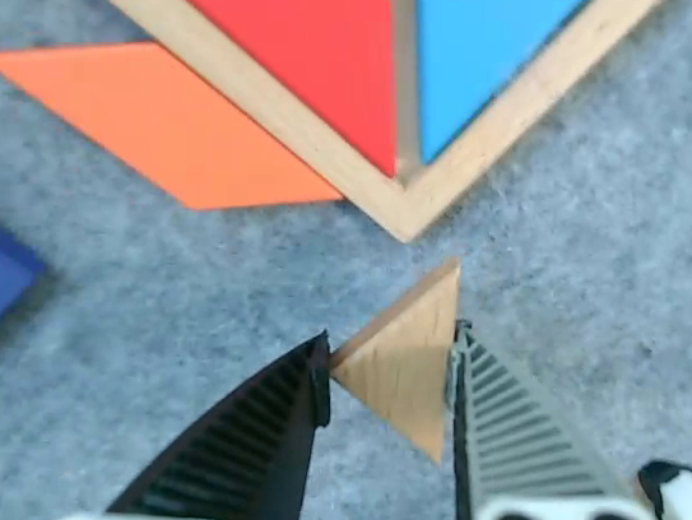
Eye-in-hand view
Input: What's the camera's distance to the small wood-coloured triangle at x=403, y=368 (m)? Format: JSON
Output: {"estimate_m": 0.12}
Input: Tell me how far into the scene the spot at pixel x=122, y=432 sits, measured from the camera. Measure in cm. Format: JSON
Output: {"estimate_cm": 17}
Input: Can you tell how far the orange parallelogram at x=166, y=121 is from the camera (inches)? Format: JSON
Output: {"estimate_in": 5}
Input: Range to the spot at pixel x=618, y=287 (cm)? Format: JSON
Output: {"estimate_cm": 14}
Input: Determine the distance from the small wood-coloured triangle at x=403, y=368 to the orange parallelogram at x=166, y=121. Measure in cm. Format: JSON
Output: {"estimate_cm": 7}
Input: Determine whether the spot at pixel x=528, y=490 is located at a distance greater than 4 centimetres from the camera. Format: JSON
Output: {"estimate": true}
